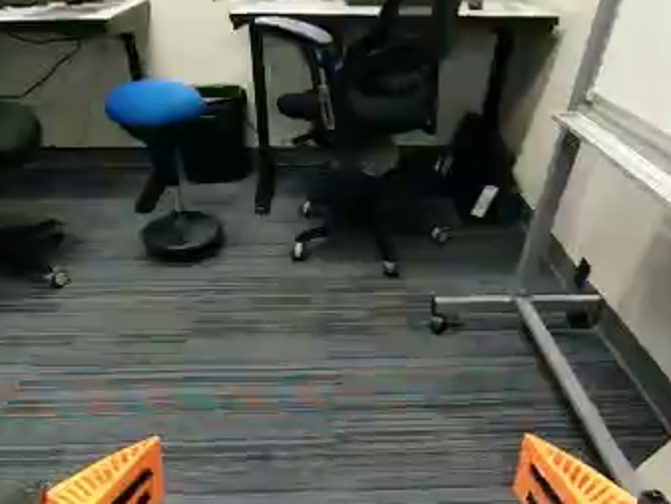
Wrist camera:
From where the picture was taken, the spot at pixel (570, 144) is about 1.3 meters away.
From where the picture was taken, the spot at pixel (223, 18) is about 2.4 meters away.
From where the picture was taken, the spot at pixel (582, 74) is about 1.2 meters away.
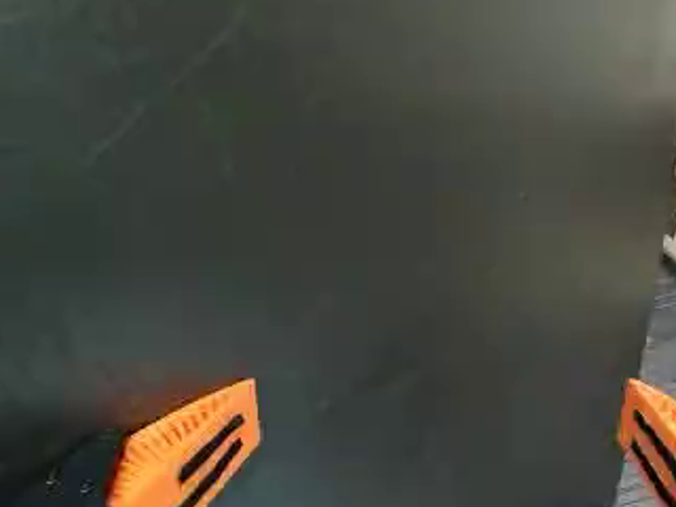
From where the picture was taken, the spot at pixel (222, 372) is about 0.2 meters away.
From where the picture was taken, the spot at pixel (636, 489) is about 0.9 meters away.
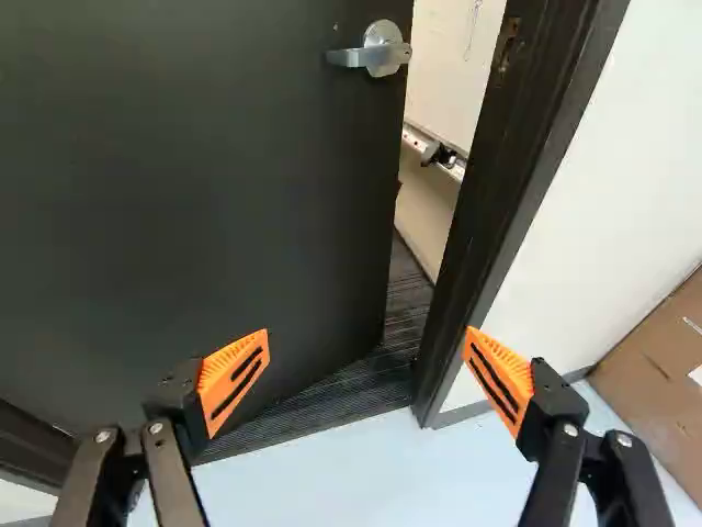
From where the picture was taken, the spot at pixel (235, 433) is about 0.9 meters away.
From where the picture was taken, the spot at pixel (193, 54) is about 0.4 meters away.
